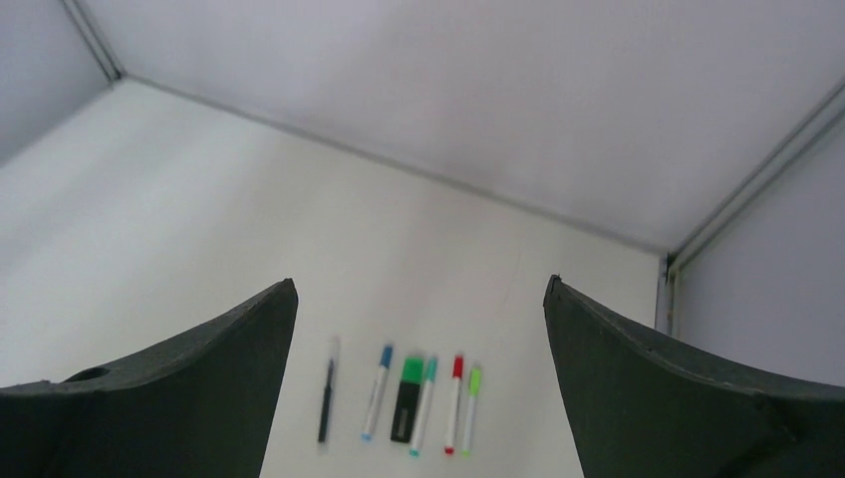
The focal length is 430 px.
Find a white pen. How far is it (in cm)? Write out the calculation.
Location: (377, 393)
Edge pixels: (365, 440), (389, 344)
Size in pixels = sqrt((389 - 365)^2 + (440 - 344)^2) = 99 px
Real size ≈ 12.3 cm
Distance from the camera = focal length * real size / size in pixels = 430 * 12.3 / 99 = 53.4 cm
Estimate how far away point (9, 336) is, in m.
0.566
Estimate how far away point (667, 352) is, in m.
0.086
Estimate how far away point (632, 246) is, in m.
0.727
